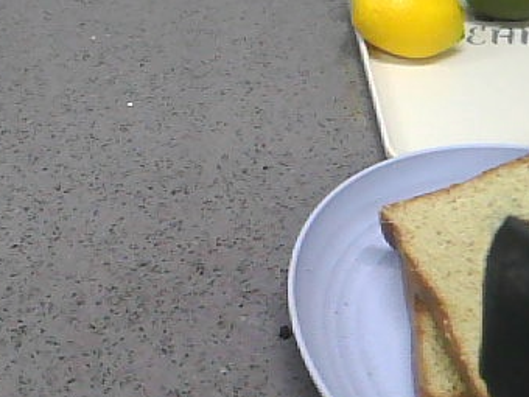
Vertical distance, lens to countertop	10 in.
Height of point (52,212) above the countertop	0 in.
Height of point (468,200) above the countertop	2 in.
